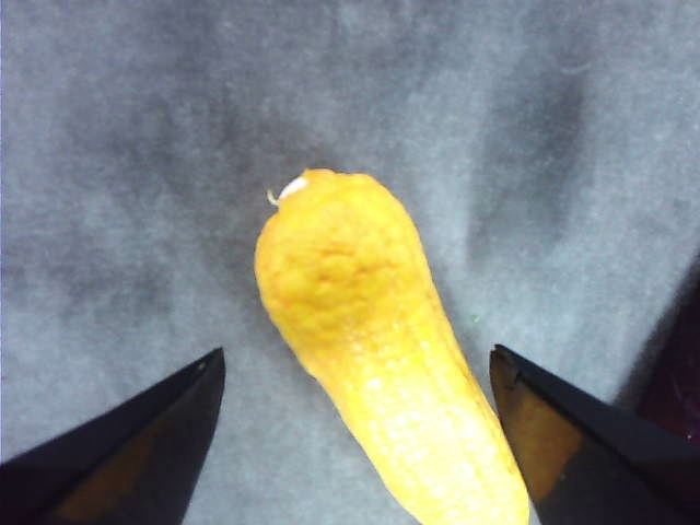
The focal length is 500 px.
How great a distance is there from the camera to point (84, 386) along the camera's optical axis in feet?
0.509

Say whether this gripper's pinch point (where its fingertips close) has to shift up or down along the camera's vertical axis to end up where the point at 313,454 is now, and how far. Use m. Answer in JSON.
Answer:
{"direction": "down", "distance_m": 0.040}

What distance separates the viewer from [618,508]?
8.0 cm

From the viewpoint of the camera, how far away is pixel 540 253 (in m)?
0.173

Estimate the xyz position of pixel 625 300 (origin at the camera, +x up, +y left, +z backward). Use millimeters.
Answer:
(-14, -98, -183)

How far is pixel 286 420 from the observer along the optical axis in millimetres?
170

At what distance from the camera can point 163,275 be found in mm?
152

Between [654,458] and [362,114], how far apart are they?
0.115m

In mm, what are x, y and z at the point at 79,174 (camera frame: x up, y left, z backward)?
(25, 79, -141)

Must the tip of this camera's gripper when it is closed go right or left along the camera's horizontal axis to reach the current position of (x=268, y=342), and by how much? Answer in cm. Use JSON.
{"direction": "left", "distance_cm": 2.9}

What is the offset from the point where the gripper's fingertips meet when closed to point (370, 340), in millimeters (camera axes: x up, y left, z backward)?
(7, -3, 3)

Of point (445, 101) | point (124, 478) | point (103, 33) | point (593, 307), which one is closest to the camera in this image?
point (124, 478)

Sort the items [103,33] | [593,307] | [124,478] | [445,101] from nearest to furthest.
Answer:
[124,478] < [103,33] < [445,101] < [593,307]

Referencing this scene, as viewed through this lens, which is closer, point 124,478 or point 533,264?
point 124,478

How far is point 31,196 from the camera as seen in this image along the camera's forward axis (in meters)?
0.140

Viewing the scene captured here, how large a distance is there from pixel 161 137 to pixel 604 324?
6.44 inches

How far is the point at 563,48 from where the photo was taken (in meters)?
0.157

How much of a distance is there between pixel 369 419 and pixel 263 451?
0.053 meters

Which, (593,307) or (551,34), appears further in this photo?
(593,307)

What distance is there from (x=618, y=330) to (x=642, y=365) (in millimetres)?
17

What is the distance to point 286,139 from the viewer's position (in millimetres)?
149

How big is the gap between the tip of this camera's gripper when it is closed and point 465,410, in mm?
35

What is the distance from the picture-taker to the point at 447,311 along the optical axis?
17.1 centimetres

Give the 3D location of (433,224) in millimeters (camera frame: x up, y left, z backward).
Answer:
(13, -25, -163)

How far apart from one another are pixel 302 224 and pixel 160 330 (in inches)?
2.59

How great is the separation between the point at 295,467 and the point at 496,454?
0.070m
